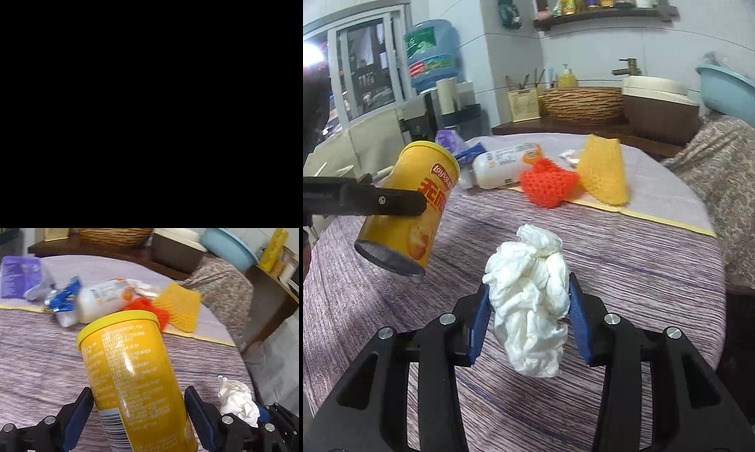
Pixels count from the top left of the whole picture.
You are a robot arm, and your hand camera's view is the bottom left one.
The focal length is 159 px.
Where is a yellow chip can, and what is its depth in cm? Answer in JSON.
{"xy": [134, 381], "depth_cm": 9.2}
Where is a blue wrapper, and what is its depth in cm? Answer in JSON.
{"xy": [64, 298], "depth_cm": 19.4}
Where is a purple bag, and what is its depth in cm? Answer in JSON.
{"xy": [19, 277], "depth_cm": 23.3}
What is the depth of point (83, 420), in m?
0.09
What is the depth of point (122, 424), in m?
0.09
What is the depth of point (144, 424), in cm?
8.6
